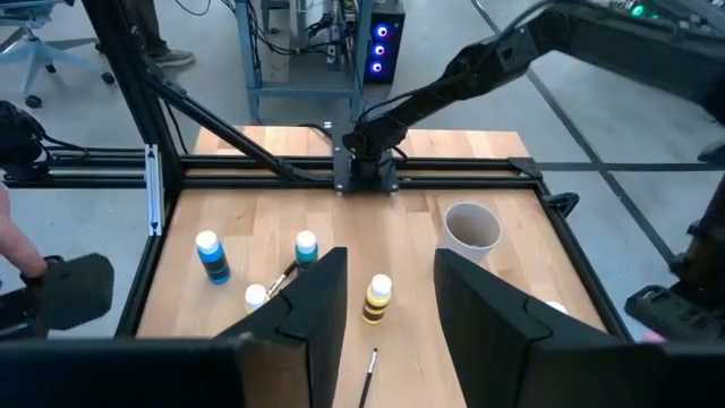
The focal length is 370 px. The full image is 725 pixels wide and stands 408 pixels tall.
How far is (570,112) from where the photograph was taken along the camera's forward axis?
2563 mm

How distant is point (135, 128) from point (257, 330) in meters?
2.34

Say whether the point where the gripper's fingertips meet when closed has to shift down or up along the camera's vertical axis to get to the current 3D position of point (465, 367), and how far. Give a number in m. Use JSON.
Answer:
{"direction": "down", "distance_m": 0.019}

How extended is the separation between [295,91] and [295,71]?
180 mm

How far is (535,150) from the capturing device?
224.0 centimetres

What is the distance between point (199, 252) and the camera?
0.52 metres

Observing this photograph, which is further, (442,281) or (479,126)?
(479,126)

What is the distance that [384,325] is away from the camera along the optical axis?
0.56 m

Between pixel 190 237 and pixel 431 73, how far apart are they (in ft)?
7.95

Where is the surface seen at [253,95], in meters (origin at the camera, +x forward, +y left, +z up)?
(1.960, 0.574, 0.563)

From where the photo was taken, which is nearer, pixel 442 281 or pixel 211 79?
pixel 442 281

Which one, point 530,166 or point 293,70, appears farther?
point 293,70

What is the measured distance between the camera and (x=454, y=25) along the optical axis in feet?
10.67

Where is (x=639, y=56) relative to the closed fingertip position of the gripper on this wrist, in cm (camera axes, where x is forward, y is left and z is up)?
(19.0, -21.8, 13.8)

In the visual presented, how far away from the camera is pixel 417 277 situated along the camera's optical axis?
0.62 metres

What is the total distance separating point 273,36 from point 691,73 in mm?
2695

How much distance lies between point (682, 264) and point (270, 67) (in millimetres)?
2098

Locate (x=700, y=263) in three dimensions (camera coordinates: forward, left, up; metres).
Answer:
(0.318, -0.297, -0.054)

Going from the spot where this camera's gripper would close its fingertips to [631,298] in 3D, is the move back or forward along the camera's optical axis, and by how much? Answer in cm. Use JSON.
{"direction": "forward", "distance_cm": 22.0}

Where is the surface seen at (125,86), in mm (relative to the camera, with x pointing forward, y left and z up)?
(526, 340, 165)

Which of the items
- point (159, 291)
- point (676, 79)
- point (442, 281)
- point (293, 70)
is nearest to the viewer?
point (442, 281)

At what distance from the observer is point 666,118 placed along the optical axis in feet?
8.57

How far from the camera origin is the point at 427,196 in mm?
740

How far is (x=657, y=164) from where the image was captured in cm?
225.0

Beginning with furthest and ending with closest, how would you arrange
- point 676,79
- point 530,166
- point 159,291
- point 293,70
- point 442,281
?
point 293,70, point 530,166, point 159,291, point 676,79, point 442,281

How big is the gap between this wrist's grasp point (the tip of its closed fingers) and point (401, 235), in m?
0.57

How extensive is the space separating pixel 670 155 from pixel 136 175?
290.9cm
